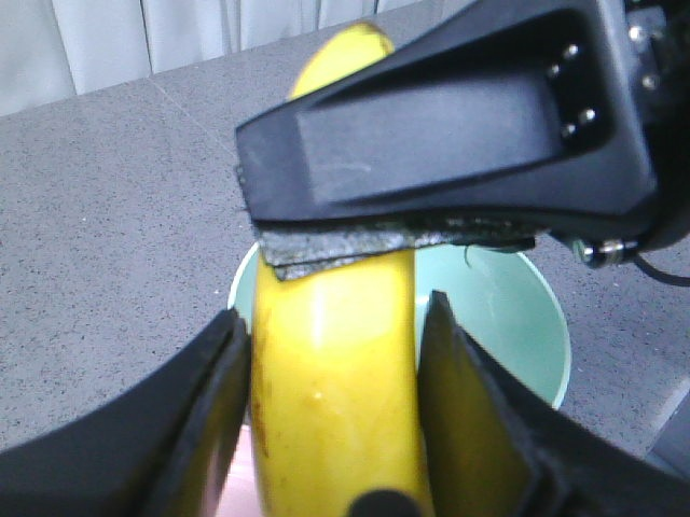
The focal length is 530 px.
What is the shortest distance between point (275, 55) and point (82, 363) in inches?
19.54

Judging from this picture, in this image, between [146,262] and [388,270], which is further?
[146,262]

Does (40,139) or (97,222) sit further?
(40,139)

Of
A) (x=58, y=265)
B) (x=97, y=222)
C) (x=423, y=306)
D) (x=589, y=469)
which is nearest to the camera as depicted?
(x=589, y=469)

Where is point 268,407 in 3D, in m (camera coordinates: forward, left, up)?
(0.108, 0.016, -0.035)

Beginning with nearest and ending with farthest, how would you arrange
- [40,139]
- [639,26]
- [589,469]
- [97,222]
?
[589,469]
[639,26]
[97,222]
[40,139]

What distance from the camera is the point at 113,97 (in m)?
0.613

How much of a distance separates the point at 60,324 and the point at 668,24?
16.25 inches

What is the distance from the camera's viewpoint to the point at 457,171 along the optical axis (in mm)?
104

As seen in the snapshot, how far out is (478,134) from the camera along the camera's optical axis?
0.344 ft

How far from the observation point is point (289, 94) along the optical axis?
656 millimetres

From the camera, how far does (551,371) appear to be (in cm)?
29.8

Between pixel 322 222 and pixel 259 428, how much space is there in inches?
1.76

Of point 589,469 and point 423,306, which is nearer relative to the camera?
point 589,469

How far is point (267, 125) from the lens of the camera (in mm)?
108

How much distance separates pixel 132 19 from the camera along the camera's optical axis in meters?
0.600

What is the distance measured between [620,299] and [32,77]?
24.73 inches

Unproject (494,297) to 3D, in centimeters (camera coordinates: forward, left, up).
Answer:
(36.1, -10.1, -4.3)

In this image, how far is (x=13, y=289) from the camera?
1.346ft

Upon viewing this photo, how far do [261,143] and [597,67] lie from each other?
0.213 ft

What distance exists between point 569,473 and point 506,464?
0.012 metres

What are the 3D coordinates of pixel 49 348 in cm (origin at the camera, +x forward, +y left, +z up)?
(37.7, 21.0, -8.1)

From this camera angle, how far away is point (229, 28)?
0.701 m
